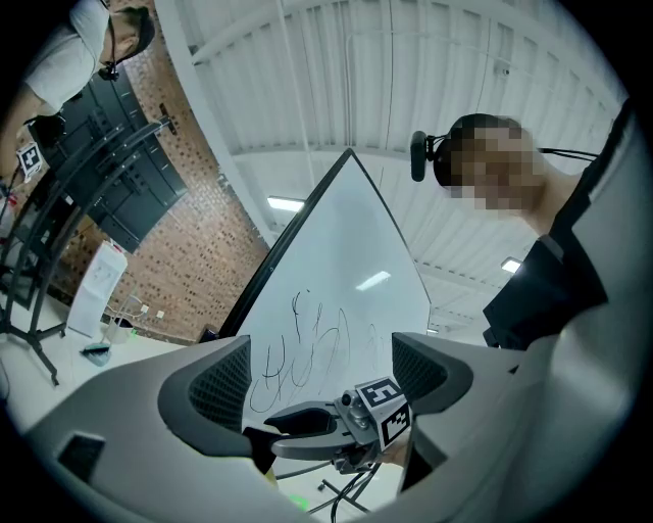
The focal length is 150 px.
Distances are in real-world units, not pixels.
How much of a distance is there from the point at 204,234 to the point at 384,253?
2.39 meters

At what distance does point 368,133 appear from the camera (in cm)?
125.4

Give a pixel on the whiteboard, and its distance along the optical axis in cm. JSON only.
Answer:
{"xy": [347, 276], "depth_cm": 35.6}

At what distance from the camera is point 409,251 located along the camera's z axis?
2.387 feet

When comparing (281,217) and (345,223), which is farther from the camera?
(281,217)

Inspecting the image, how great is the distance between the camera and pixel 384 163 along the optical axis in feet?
4.40

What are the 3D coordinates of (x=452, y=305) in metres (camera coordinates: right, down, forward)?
(3.276, 1.192, 3.179)

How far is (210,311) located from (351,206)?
294.9 cm

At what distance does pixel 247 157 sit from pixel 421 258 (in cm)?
323.2

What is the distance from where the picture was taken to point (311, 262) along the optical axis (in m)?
0.29

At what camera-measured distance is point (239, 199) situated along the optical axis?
7.490 ft

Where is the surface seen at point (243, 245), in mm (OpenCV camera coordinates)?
(-1517, -258, 2678)

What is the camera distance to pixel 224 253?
7.642 ft

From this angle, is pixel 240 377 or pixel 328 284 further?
pixel 328 284

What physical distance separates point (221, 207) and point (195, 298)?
1.46 m

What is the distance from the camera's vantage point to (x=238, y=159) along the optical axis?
1.89m

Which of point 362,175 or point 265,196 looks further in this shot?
point 265,196

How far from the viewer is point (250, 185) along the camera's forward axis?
2347 mm
